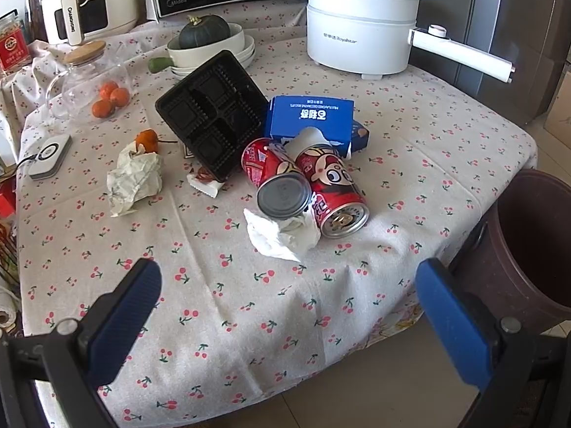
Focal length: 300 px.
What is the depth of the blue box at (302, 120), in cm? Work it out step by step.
True size ≈ 9.6 cm
Edges: (267, 116), (352, 127)
Size in the image = √((352 - 267)² + (127 - 116)²) = 86 px
Depth = focal length × true size / size in the image = 300 × 9.6 / 86 = 33.5 cm
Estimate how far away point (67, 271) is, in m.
0.249
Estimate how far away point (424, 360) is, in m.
0.444
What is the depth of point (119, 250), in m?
0.275
